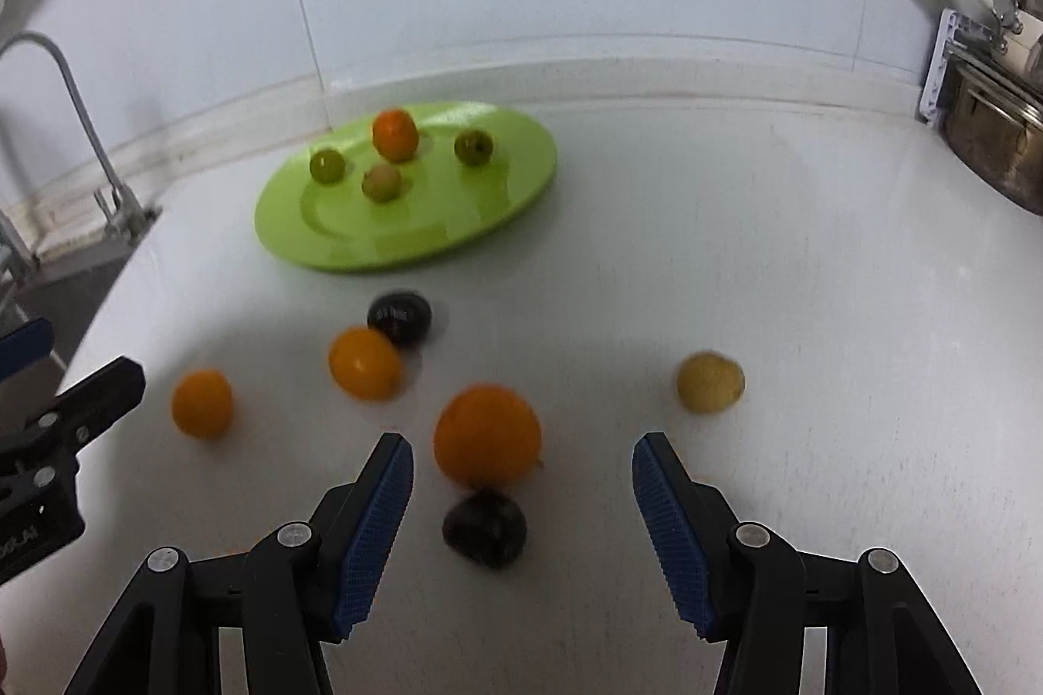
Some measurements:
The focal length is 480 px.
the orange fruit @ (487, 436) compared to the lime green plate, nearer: orange fruit
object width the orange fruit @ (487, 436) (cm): 4
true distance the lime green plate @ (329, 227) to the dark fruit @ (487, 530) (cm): 23
